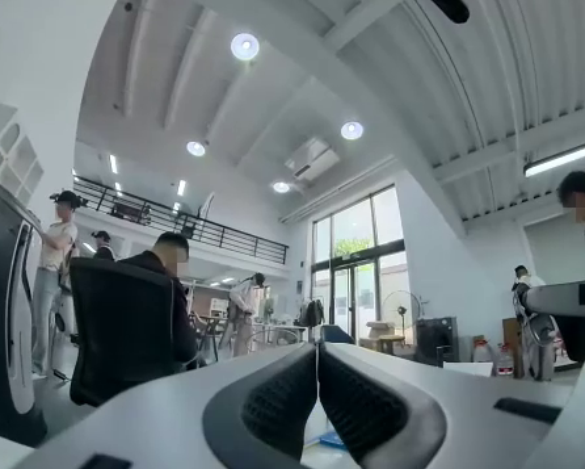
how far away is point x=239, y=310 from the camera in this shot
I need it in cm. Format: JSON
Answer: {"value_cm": 277.4}
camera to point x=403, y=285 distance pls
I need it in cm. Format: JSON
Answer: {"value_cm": 409.9}
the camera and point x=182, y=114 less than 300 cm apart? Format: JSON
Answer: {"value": false}
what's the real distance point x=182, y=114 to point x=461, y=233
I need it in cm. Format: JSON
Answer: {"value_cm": 777.4}
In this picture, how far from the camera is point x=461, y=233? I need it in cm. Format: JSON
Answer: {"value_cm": 315.8}
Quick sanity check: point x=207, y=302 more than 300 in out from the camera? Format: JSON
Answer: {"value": false}
